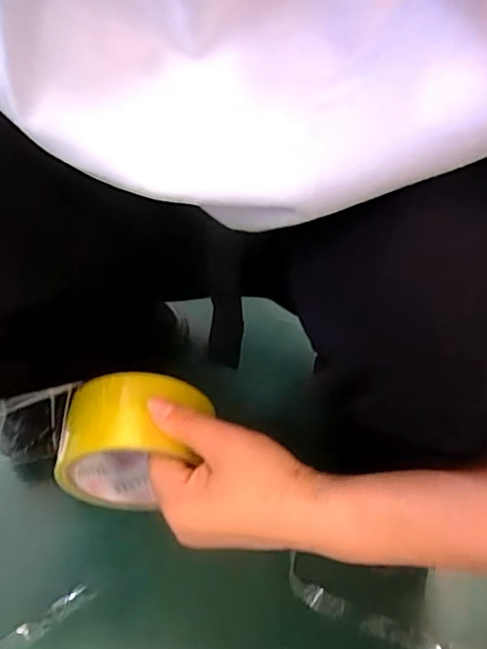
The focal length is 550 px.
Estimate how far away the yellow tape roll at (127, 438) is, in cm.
35.6
